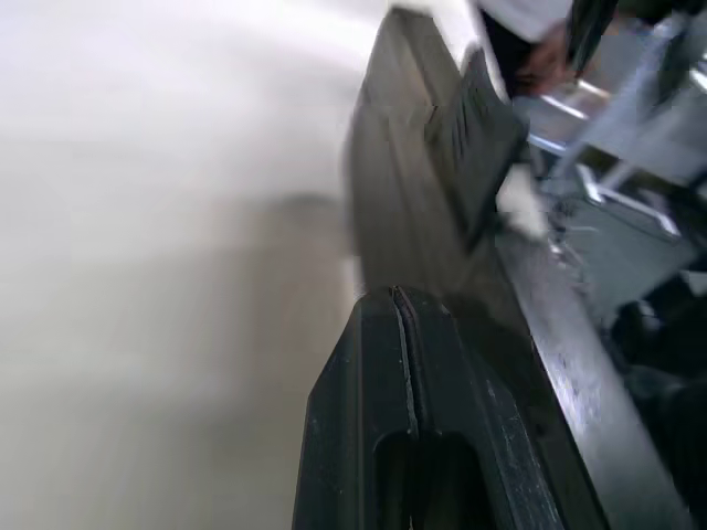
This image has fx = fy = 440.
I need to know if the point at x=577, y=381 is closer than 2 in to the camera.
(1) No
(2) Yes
1
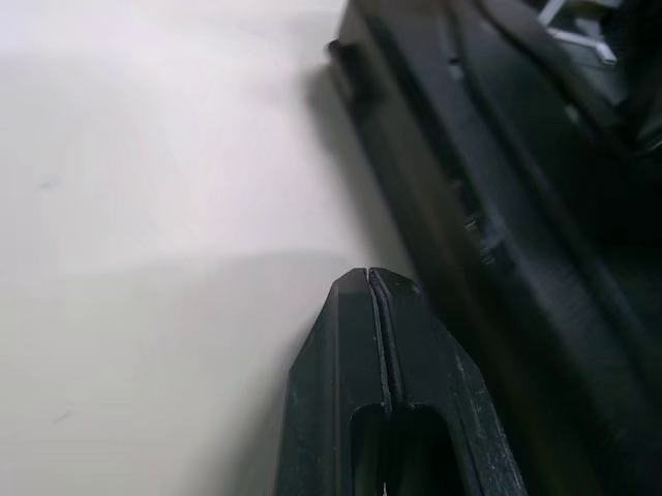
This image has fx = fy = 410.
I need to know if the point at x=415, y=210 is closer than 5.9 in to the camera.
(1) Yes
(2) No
1
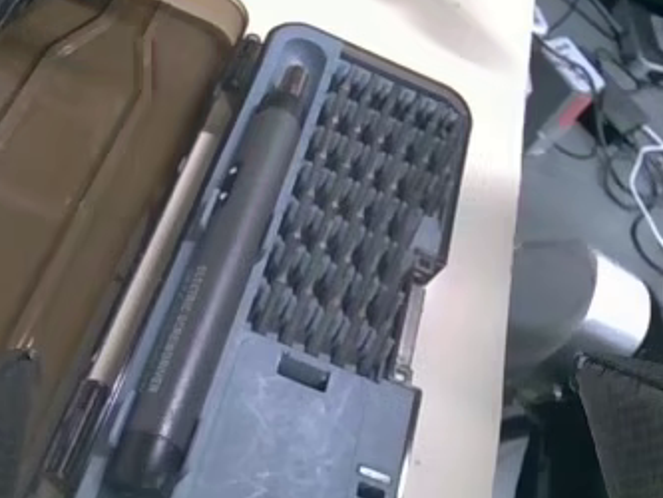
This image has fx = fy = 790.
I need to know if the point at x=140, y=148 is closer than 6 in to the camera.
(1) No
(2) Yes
1
